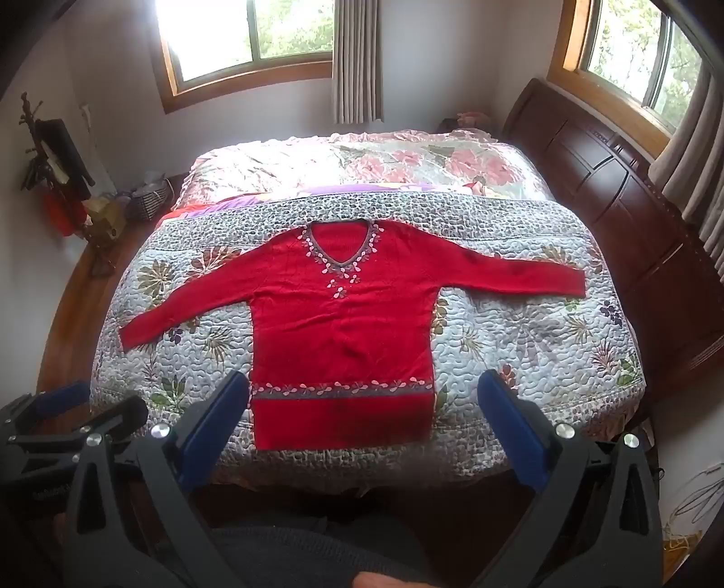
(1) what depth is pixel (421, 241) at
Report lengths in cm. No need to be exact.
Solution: Roughly 70 centimeters from the viewpoint.
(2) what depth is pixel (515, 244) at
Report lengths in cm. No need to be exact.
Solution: Roughly 68 centimeters from the viewpoint.
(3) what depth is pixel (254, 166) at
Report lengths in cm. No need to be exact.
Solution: Roughly 129 centimeters from the viewpoint.
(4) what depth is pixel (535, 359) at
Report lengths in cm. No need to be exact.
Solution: Roughly 54 centimeters from the viewpoint.
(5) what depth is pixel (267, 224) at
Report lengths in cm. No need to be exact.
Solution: Roughly 74 centimeters from the viewpoint.
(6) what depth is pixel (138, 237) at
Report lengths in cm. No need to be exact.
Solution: Roughly 171 centimeters from the viewpoint.
